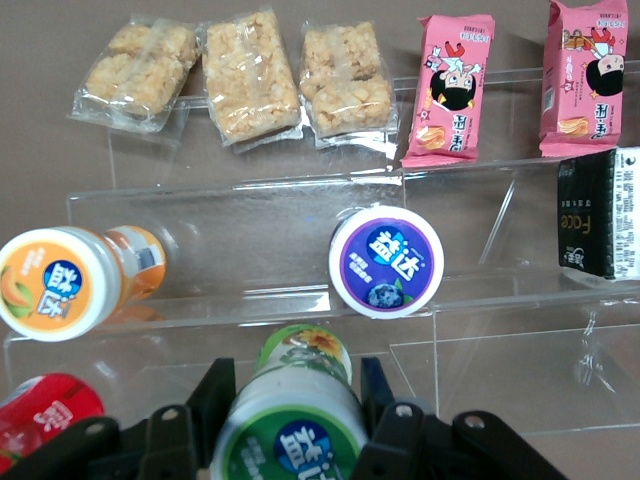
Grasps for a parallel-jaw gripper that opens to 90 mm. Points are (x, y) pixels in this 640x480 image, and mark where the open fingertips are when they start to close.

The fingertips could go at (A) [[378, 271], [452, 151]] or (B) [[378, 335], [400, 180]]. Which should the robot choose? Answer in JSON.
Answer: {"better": "B", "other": "finger_hits_object"}

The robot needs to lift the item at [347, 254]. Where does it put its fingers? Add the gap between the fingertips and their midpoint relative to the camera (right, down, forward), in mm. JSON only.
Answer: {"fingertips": [[341, 317], [411, 196]], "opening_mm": 76, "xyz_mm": [29, 9, 211]}

